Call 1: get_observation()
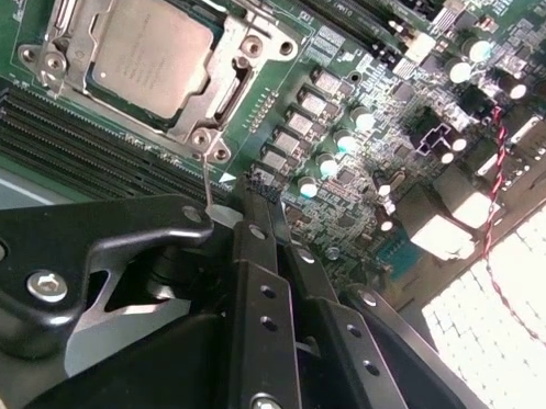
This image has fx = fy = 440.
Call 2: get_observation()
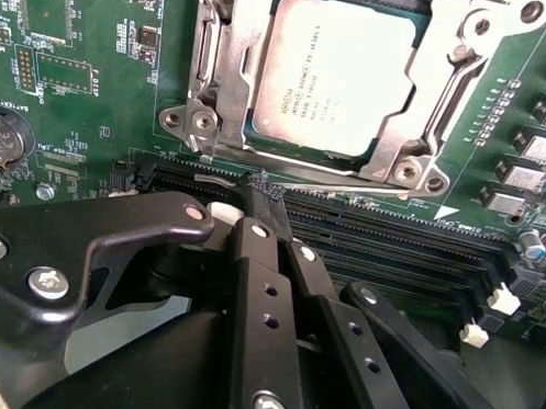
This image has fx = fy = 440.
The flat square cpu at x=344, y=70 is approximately 4.3 cm in width.
